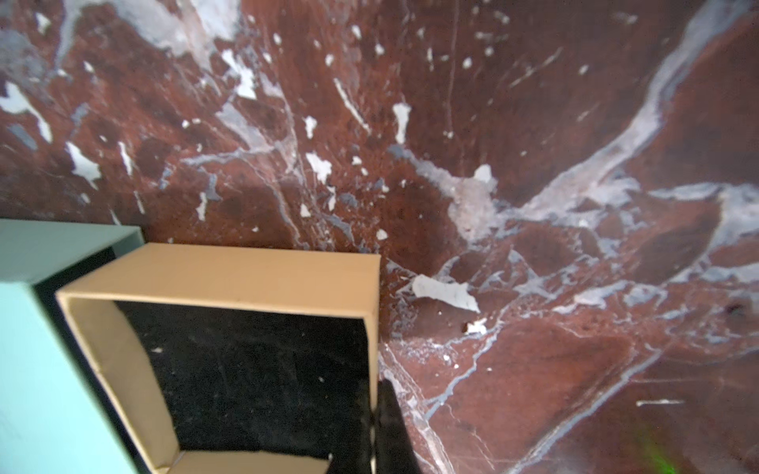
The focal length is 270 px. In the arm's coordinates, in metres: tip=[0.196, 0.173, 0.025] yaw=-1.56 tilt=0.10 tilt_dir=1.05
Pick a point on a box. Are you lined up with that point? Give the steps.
Box: pixel (280, 282)
Spot straight below the gripper: (377, 346)
Offset right in the picture ≈ -0.028 m
Offset up in the picture ≈ 0.042 m
Picture right, in the arm's axes = (cos(yaw), sin(yaw)) = (cos(-1.56), sin(-1.56)) = (0.011, -1.000)
Picture up, in the arm's axes = (-sin(yaw), cos(yaw)) = (1.000, 0.011)
Move = offset right × picture right + offset up × picture up = -0.028 × (0.011, -1.000) + 0.042 × (1.000, 0.011) = (0.042, 0.028) m
New position = tip + move = (0.196, 0.173) + (0.042, 0.028) = (0.238, 0.201) m
Distance to move = √(0.042² + 0.028²) = 0.050 m
Lined up (within 0.02 m)? 0.050 ≥ 0.02, so no
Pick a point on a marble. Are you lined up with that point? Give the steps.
Marble: pixel (525, 147)
Spot straight below the gripper: (377, 346)
Offset right in the picture ≈ 0.043 m
Offset up in the picture ≈ 0.077 m
Picture right, in the arm's axes = (cos(yaw), sin(yaw)) = (cos(-1.56), sin(-1.56)) = (0.011, -1.000)
Picture up, in the arm's axes = (-sin(yaw), cos(yaw)) = (1.000, 0.011)
Move = offset right × picture right + offset up × picture up = 0.043 × (0.011, -1.000) + 0.077 × (1.000, 0.011) = (0.077, -0.042) m
New position = tip + move = (0.196, 0.173) + (0.077, -0.042) = (0.273, 0.131) m
Distance to move = √(0.077² + (-0.042)²) = 0.088 m
Lined up (within 0.02 m)? 0.088 ≥ 0.02, so no
